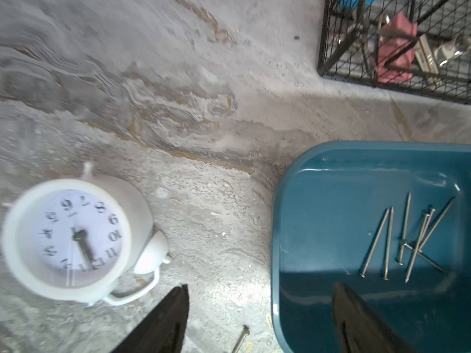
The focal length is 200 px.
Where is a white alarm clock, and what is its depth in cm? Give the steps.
Location: (69, 240)
Opposite edges: (51, 180), (111, 305)
Span in pixels = √((111 − 51)² + (305 − 180)²) = 139 px
Actual span ≈ 11.5 cm
Distance from the camera = focal length × actual span ÷ span in pixels = 200 × 11.5 ÷ 139 = 16.5 cm
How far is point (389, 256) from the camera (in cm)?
22.3
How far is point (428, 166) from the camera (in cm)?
21.8
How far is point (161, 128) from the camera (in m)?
0.188
